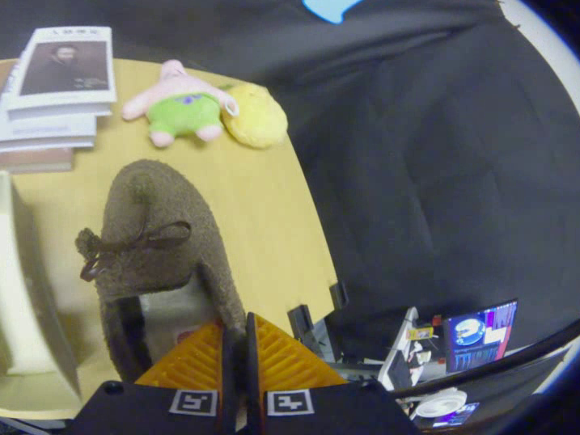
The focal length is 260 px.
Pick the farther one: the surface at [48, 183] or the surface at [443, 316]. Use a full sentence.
Of the surface at [48, 183] and the surface at [443, 316], the one with the larger depth is the surface at [443, 316].
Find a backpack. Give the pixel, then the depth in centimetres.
I can't answer that: there isn't a backpack in the photo.
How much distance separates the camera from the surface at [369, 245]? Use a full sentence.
The estimated depth of the surface at [369, 245] from the camera is 116.1cm.
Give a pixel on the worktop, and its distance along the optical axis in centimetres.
[255, 201], 58.6cm
